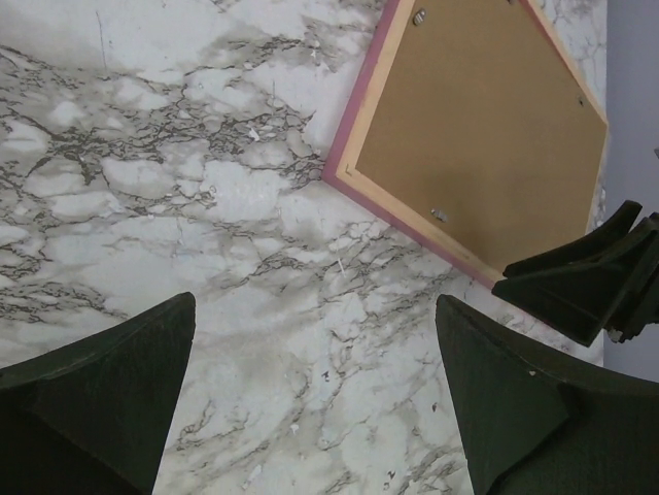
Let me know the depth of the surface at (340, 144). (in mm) 319
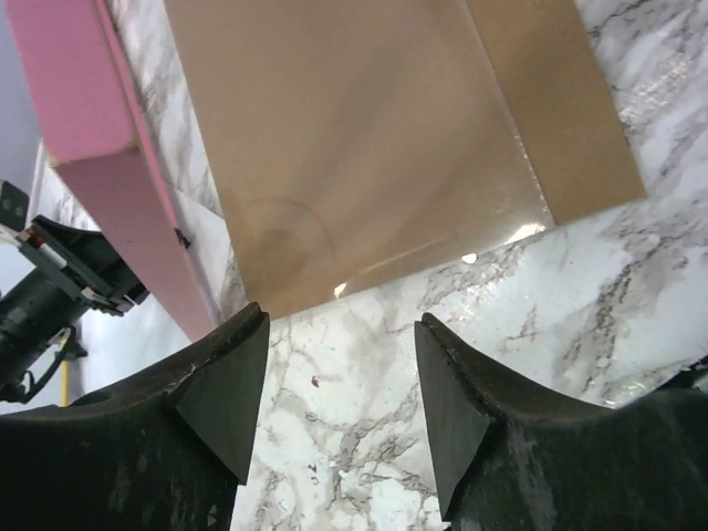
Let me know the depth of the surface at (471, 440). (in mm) 83
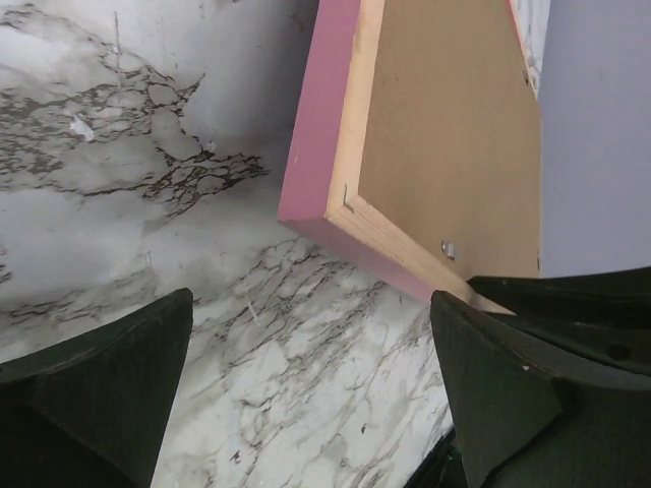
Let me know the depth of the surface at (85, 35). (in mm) 140
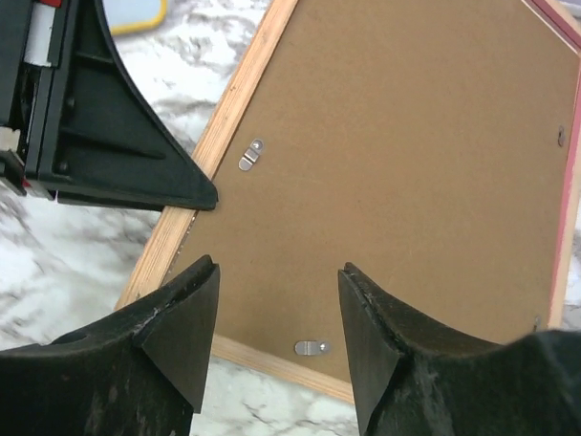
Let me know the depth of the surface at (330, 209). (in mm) 245
